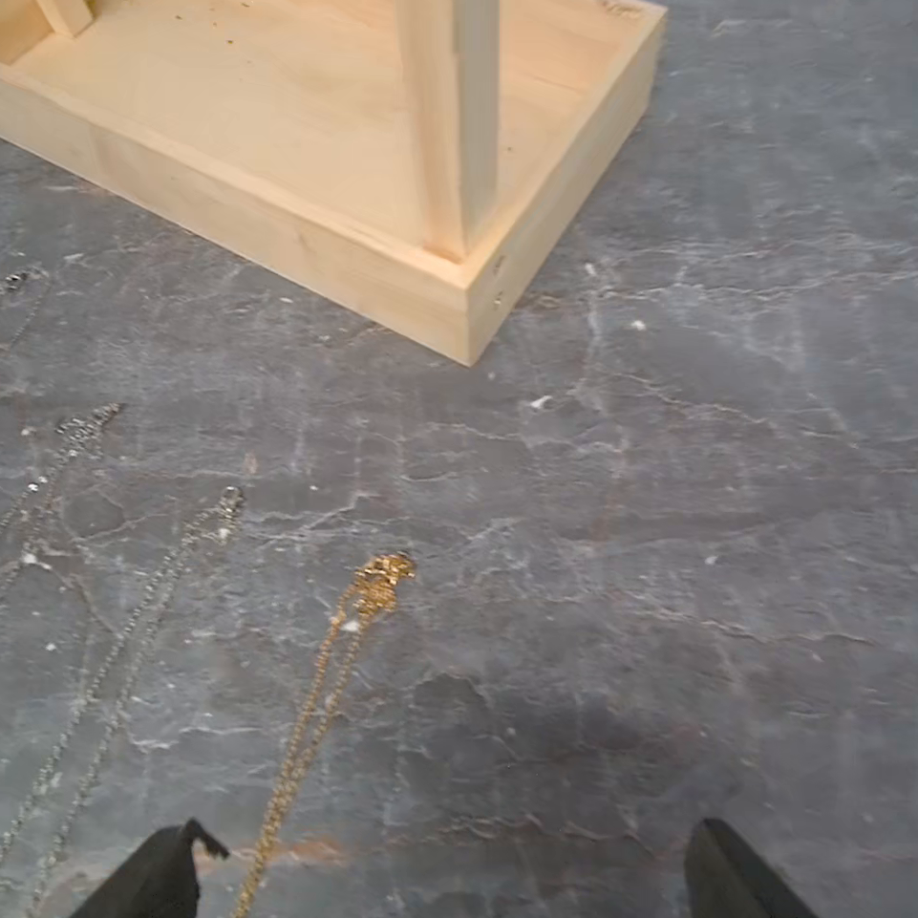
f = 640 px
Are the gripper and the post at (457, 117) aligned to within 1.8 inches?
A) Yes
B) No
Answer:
B
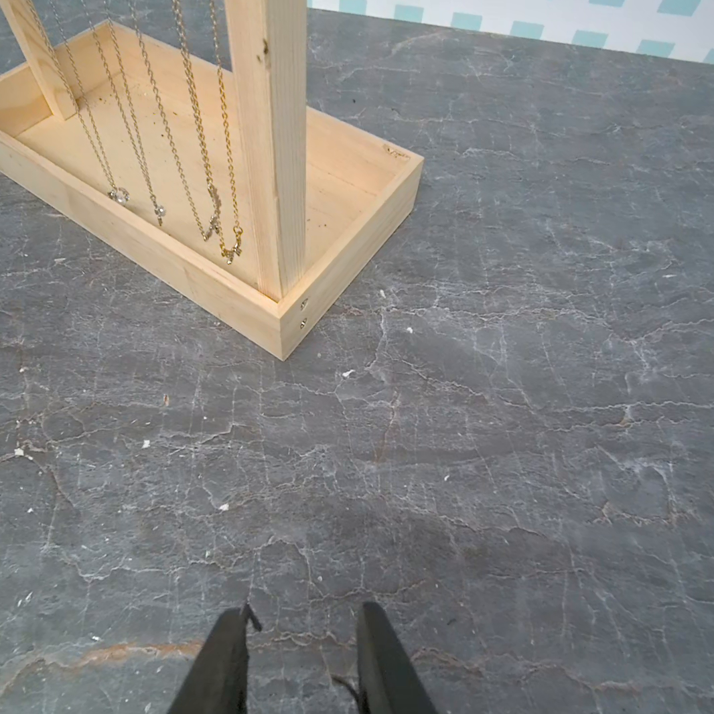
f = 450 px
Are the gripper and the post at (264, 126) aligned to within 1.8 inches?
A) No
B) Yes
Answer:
A
